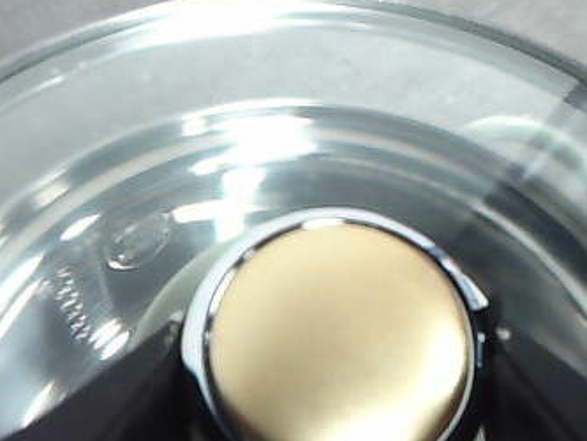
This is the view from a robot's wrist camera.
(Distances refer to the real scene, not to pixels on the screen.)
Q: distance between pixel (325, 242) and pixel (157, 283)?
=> 0.084 m
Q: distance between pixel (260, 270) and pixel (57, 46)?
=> 0.115 m
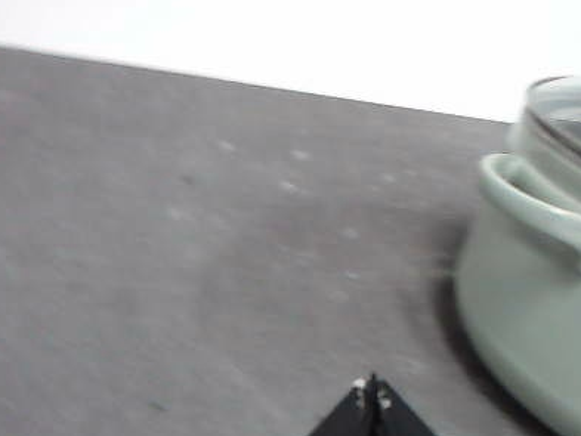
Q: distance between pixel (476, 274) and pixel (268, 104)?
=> 0.424 m
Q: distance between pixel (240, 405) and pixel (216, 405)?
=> 0.011 m
